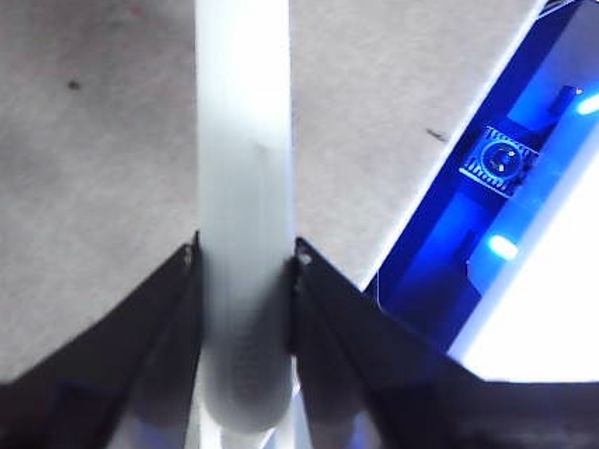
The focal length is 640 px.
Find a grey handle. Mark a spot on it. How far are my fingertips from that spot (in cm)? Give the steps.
Where the fingertips would meet: at (245, 260), depth ≈ 13.3 cm
Grey handle: at (243, 75), depth ≈ 11.4 cm
Forward = object depth − fingertip depth = 11.4 − 13.3 = -1.9 cm
Right of the fingertips ≈ 0.0 cm
Down from the fingertips ≈ -3.7 cm
Straight-line distance = √(forward² + right² + down²) = √((-1.9)² + 0.0² + (-3.7)²) = 4.2 cm
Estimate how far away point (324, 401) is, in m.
0.100
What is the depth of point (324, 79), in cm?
27.1
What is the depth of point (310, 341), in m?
0.106
